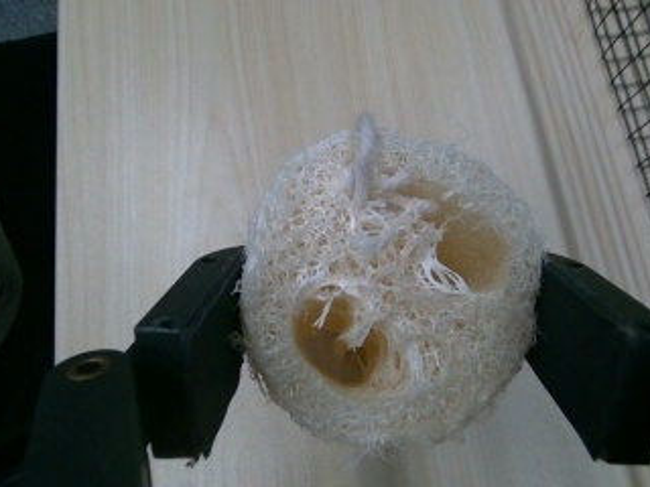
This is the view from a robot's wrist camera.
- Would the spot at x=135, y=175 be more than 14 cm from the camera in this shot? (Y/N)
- Y
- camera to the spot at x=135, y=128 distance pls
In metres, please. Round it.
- 0.20 m
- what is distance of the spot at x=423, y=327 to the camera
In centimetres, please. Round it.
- 7 cm
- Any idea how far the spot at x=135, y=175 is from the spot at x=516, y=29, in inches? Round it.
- 7 in
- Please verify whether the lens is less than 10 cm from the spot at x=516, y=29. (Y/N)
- N
